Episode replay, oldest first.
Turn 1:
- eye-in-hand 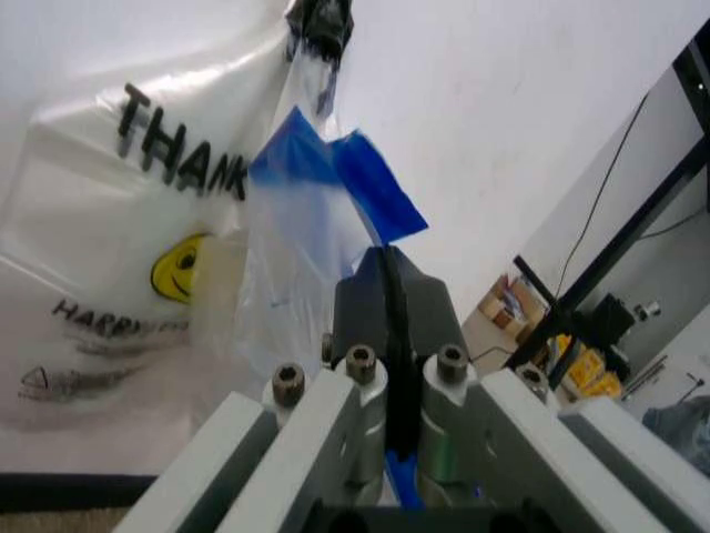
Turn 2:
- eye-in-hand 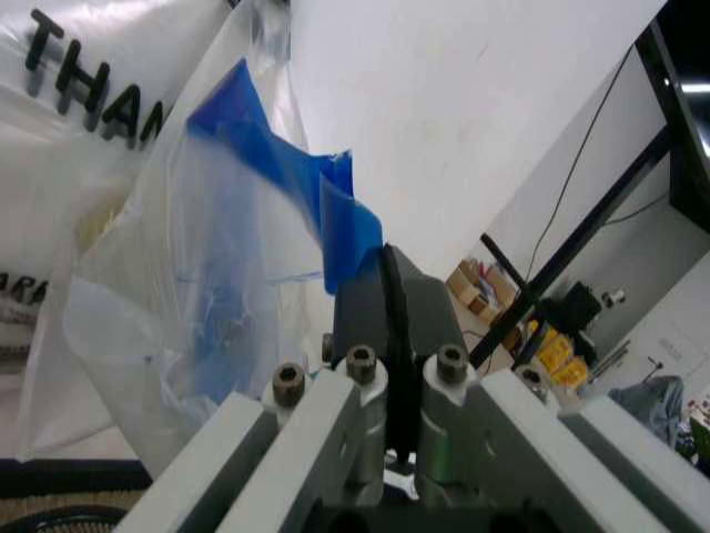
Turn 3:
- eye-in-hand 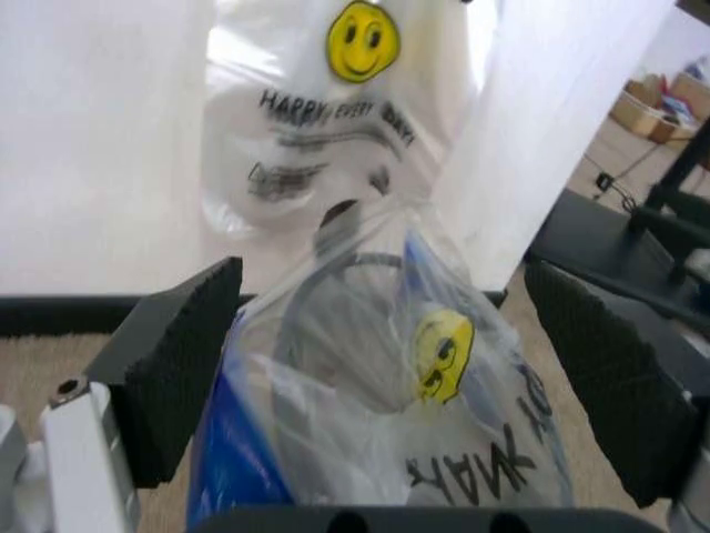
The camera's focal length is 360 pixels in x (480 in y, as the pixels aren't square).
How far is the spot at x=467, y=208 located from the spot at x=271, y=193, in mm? 362 millimetres
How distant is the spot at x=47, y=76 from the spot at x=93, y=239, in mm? 142 millimetres
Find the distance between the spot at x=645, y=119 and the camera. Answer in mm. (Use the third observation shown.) 3150 millimetres
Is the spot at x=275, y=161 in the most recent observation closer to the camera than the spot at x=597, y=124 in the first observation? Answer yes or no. Yes
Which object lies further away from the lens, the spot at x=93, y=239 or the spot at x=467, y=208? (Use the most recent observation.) The spot at x=467, y=208
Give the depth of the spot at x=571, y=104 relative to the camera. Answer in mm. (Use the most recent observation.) 579 millimetres
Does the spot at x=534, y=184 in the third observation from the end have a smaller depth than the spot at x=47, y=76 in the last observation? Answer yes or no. No
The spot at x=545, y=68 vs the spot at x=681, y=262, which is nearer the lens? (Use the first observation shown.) The spot at x=545, y=68
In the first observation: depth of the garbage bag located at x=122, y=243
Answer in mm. 297 millimetres
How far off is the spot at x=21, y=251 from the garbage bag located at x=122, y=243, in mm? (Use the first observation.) 67 millimetres
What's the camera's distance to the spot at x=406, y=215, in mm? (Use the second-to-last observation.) 539 millimetres
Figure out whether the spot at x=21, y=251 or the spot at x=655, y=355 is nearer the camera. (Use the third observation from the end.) The spot at x=21, y=251
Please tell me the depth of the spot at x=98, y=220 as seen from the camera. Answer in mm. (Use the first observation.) 284 millimetres
